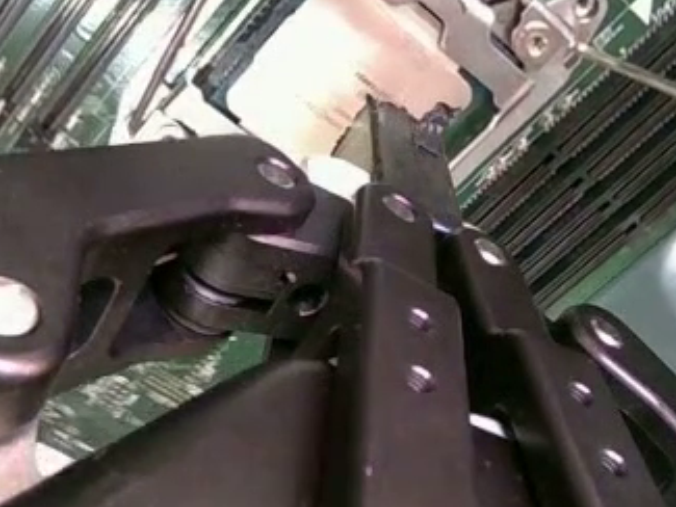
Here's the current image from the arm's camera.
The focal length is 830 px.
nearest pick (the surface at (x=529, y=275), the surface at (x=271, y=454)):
The surface at (x=271, y=454)
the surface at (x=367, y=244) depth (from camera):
106mm
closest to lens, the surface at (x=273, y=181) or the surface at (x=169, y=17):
The surface at (x=273, y=181)
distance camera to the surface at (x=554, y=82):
185mm
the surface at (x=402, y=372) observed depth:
82mm
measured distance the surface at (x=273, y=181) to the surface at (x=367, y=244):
16mm
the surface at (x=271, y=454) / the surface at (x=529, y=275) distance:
152mm
